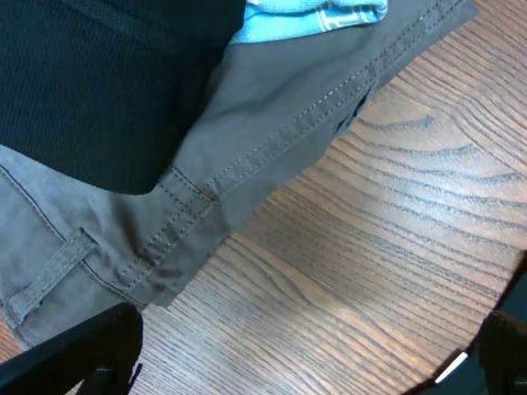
Input: Which way in the image, up or down, should the robot move the black fabric at (86, 69) to put it at the grey garment at (74, 247)?
A: up
B: down
Output: B: down
Input: Looking at this shot, are the fingertips on the left side of the black fabric at (86, 69)?
A: Yes
B: No
Output: B: No
Input: Does the grey garment at (74, 247) have to shift right or left so it's in the horizontal middle of the photo?
A: right
B: left
Output: A: right
Input: Looking at this image, if the gripper moves 2.3 cm forward, will the fingertips stop short of the grey garment at (74, 247)?
A: No
B: Yes
Output: B: Yes
Input: Is the gripper's fingertip position short of the black fabric at (86, 69) after moving 9.6 cm forward?
A: No
B: Yes
Output: A: No
